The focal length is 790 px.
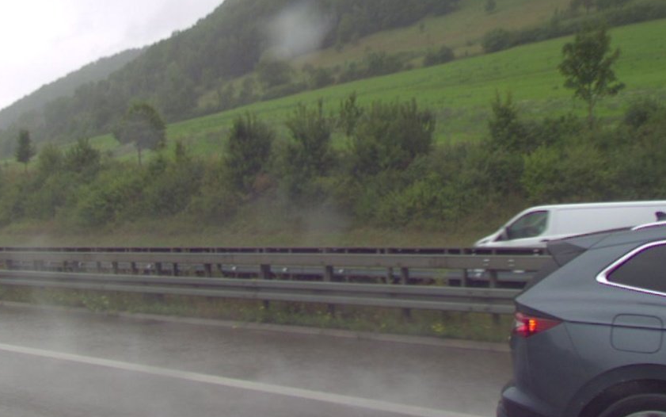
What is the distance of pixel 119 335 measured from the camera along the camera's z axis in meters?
14.7

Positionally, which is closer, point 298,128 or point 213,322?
point 213,322

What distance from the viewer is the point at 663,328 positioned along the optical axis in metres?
3.89

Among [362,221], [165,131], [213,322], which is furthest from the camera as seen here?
[165,131]

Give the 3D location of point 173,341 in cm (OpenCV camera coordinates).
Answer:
(-289, 232, 1402)

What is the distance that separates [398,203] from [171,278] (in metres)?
24.9

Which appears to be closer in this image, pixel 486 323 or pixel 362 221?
pixel 486 323

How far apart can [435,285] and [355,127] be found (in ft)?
124

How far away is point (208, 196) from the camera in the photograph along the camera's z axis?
4826 cm

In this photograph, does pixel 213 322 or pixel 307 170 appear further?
pixel 307 170

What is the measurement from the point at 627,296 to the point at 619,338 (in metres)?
0.21

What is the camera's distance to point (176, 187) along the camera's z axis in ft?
165

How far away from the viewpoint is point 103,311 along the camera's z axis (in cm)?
1491

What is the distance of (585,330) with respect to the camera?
163 inches

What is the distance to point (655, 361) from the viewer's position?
3940 millimetres

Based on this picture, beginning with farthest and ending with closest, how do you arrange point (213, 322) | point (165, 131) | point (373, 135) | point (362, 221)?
point (165, 131) > point (373, 135) > point (362, 221) > point (213, 322)

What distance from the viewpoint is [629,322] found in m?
4.08

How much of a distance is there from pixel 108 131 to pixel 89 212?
39.9ft

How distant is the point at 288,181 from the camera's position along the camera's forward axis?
4336 cm

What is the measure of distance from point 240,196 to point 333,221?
8.63 meters

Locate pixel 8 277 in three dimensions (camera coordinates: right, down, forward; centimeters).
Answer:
(-727, 148, 1697)

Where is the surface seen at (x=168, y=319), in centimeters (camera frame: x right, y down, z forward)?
(-298, 193, 1398)

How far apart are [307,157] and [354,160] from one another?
3.05m
